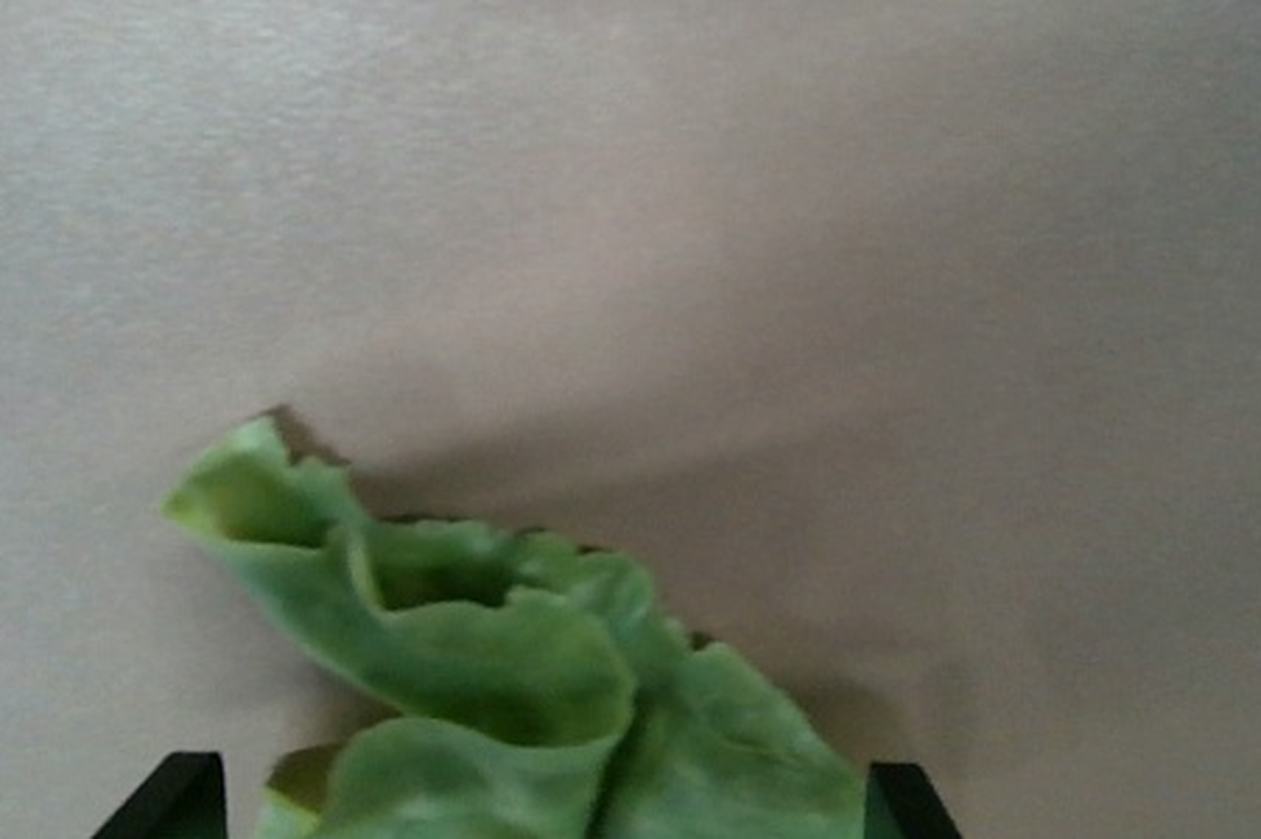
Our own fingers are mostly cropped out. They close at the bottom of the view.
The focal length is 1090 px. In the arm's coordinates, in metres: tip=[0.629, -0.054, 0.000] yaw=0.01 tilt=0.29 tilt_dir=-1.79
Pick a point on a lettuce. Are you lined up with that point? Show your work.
Lettuce: pixel (524, 815)
Spot straight below the gripper: (547, 816)
Error right in the image ~ -0.001 m
Error up in the image ~ 0.014 m
Image right, in the arm's axes = (cos(yaw), sin(yaw)) = (cos(0.01), sin(0.01)) = (1.000, 0.010)
Image up, in the arm's axes = (-sin(yaw), cos(yaw)) = (-0.010, 1.000)
Move = error right * image right + error up * image up = -0.001 * (1.000, 0.010) + 0.014 * (-0.010, 1.000) = (-0.001, 0.014) m
New position = tip + move = (0.629, -0.054) + (-0.001, 0.014) = (0.628, -0.040) m
Length of the move = sqrt((-0.001)**2 + 0.014**2) = 0.014 m
Lined up (within 0.02 m)? 0.014 < 0.02, so yes
